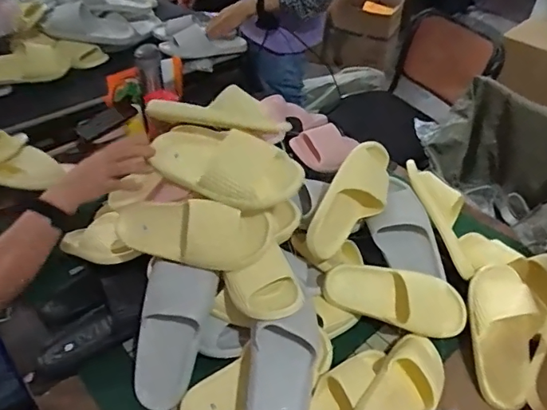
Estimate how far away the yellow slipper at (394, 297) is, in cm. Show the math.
Opposite edges: (326, 272), (466, 319)
True size across the view ≈ 26.4 cm
Apparent size = √((466 − 326)² + (319 − 272)²) = 148 px
Focal length ≈ 480 px
Depth = focal length × true size ÷ apparent size = 480 × 26.4 ÷ 148 = 85.6 cm
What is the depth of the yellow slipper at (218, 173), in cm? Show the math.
Opposite edges: (154, 140), (298, 190)
True size across the view ≈ 24.6 cm
Apparent size = √((298 − 154)² + (190 − 140)²) = 152 px
Depth = focal length × true size ÷ apparent size = 480 × 24.6 ÷ 152 = 77.7 cm
